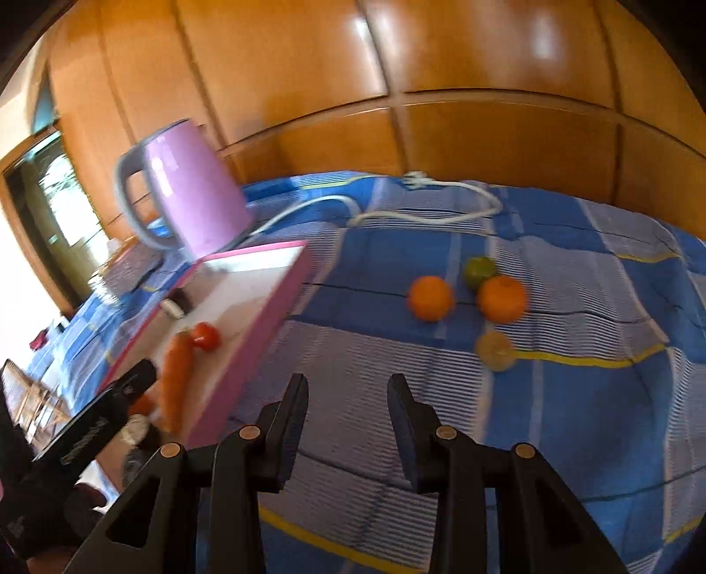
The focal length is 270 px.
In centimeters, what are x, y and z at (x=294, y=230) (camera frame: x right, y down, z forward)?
(-7.3, -10.7, 35.9)

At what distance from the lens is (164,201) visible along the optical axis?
0.33 meters

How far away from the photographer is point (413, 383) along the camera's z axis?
0.18m

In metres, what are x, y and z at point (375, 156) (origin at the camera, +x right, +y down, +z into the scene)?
(0.049, -0.264, 0.418)

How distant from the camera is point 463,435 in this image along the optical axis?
2.90 inches

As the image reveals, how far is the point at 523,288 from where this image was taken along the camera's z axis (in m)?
0.18

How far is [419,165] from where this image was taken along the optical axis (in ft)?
1.33

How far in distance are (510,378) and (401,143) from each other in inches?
15.75

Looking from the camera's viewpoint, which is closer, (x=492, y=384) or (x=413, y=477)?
(x=413, y=477)

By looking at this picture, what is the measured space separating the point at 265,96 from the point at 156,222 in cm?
56.6

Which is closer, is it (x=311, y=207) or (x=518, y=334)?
(x=518, y=334)

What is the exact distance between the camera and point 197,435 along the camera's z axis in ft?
0.48

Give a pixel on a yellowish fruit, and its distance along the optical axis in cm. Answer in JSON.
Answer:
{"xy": [497, 351], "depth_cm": 15.5}

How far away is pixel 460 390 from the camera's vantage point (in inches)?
6.40

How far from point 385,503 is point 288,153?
55.6 cm

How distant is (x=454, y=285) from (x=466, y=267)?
22 millimetres

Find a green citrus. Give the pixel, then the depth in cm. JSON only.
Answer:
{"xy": [479, 270], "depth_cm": 20.8}

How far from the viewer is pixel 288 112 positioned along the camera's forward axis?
0.40 m

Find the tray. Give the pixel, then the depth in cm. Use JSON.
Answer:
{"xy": [265, 318], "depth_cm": 22.1}

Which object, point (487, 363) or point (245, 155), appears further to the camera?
point (245, 155)
